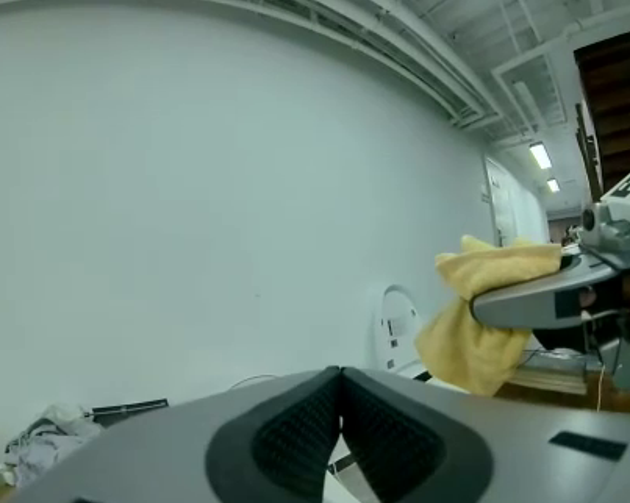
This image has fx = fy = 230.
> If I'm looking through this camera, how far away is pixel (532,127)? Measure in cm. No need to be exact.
189 cm.
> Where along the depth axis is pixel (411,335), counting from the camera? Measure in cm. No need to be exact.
115 cm.
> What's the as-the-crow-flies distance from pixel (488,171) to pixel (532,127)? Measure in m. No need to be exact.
0.77 m.
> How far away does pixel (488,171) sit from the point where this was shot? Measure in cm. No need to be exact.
225 cm.
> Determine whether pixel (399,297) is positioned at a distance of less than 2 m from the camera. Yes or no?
Yes.
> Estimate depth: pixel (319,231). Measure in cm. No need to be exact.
106 cm.
